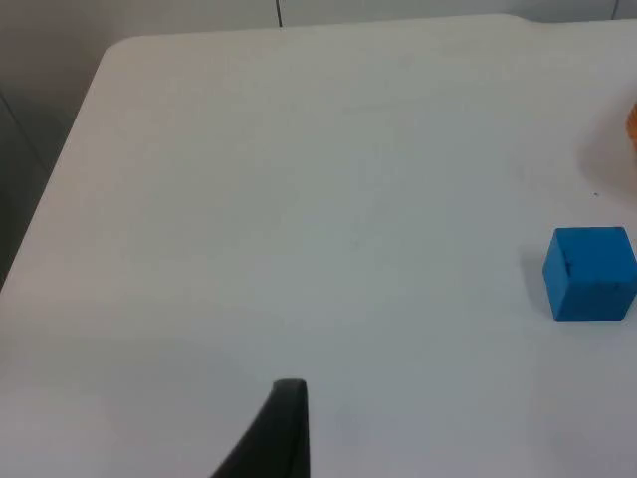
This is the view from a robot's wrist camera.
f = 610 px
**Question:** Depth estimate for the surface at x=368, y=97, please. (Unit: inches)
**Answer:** 26.1 inches

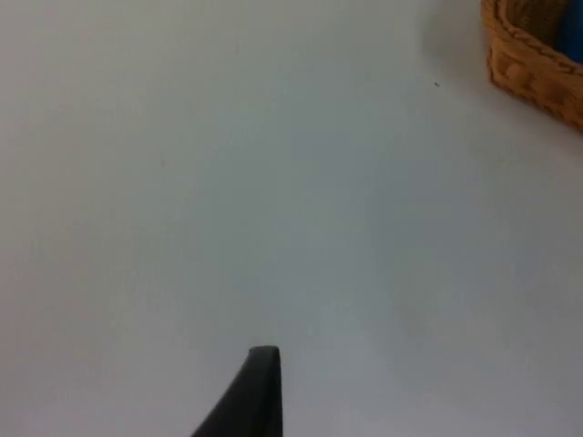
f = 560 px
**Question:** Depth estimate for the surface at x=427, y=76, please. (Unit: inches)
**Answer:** 17.2 inches

